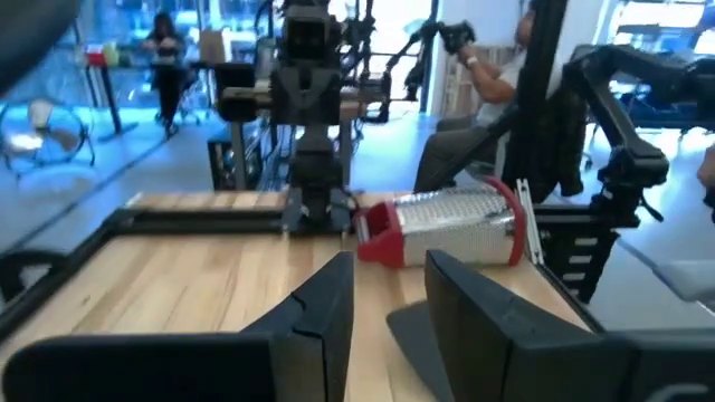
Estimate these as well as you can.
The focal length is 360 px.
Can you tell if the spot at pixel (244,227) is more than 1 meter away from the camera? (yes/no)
No.

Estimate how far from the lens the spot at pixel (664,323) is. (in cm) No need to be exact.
Roughly 165 centimeters.

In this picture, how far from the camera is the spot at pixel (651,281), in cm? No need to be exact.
Roughly 193 centimeters.

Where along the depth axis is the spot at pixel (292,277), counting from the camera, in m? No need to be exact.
Roughly 0.55 meters.

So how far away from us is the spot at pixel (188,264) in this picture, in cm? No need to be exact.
Roughly 57 centimeters.

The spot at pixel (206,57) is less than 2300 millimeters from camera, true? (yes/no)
No.

